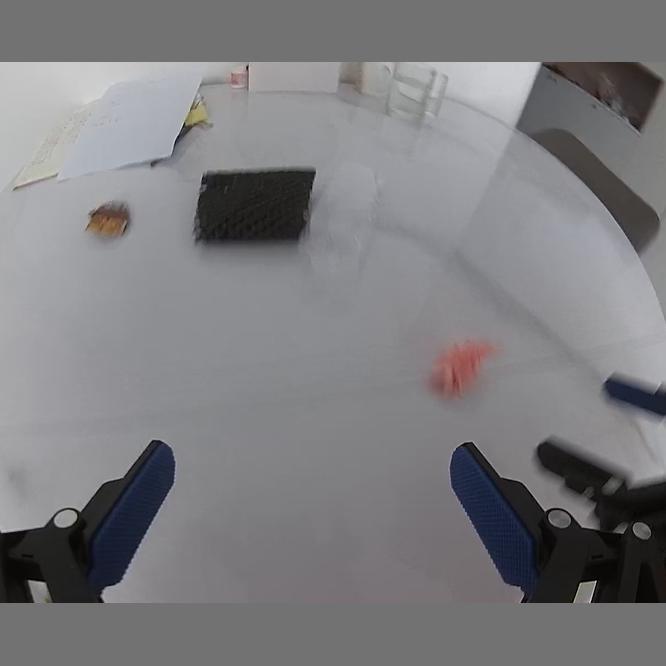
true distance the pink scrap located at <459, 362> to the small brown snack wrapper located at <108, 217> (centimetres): 37.4
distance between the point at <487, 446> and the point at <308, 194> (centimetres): 28.3
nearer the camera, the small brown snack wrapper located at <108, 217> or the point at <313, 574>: point at <313, 574>
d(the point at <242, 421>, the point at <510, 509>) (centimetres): 19.2
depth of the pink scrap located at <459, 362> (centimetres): 26.2
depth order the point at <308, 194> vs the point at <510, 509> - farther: point at <308, 194>
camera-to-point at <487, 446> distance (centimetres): 24.3
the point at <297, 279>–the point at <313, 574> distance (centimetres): 24.0
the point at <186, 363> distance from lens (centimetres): 24.5
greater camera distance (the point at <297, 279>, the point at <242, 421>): point at <297, 279>
